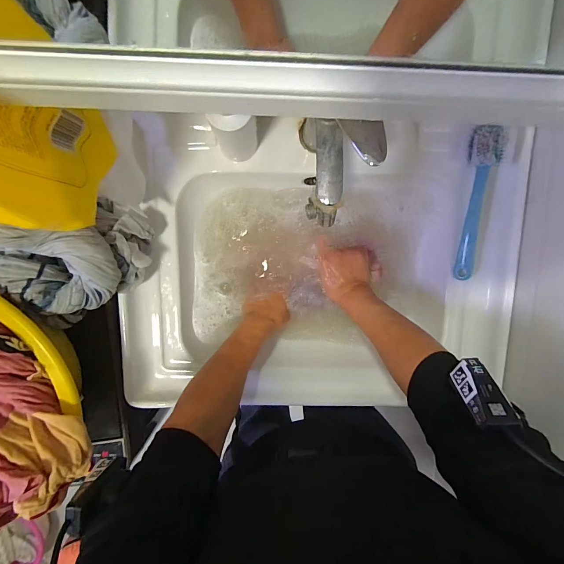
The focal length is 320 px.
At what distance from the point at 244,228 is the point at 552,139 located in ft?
1.45

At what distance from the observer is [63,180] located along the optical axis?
0.29 m

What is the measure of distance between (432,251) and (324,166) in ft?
0.88

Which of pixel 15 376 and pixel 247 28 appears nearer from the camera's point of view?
pixel 15 376

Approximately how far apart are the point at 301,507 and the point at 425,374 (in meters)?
0.24

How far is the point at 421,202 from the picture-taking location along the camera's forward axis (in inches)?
20.67

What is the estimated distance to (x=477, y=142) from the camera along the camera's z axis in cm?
46.3

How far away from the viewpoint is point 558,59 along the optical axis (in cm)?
43.7

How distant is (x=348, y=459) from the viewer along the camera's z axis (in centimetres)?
43.5

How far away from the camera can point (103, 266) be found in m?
0.39

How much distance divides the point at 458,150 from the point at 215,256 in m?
0.40

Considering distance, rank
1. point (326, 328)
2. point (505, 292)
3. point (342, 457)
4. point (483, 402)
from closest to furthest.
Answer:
1. point (483, 402)
2. point (342, 457)
3. point (505, 292)
4. point (326, 328)

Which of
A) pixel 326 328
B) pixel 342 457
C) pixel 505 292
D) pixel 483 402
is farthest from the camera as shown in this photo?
pixel 326 328

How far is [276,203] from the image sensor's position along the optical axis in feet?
1.82

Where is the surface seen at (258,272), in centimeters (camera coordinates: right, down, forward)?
(-4.2, -1.5, 55.5)

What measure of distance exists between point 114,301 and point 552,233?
61.1 cm

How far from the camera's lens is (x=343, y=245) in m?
0.56

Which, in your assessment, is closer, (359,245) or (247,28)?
(247,28)

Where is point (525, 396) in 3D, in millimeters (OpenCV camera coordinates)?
(342, 163, 452)

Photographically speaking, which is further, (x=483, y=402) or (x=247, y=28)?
(x=247, y=28)

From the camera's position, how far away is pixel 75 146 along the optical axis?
31.3 cm

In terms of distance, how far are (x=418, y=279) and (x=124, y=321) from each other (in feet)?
1.59

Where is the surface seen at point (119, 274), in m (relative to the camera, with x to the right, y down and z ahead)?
(-0.212, -0.009, 0.412)
